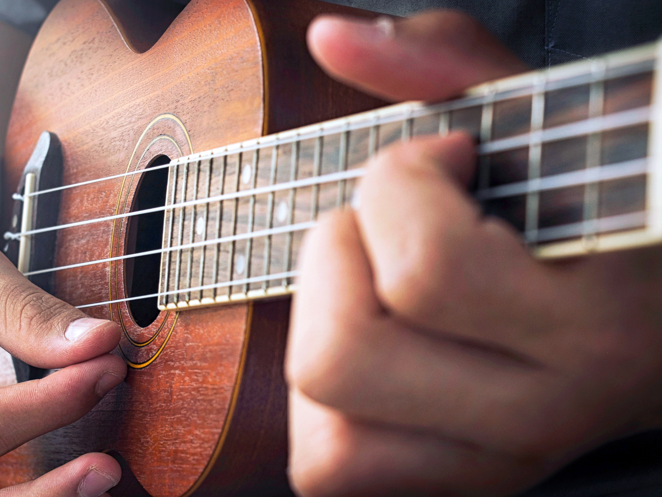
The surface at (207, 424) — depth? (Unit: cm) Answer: 23
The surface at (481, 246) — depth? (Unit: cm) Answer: 15
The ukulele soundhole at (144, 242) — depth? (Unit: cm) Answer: 29
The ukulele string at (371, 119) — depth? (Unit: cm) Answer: 19
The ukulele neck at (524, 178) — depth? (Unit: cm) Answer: 17
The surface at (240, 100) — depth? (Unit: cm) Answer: 24
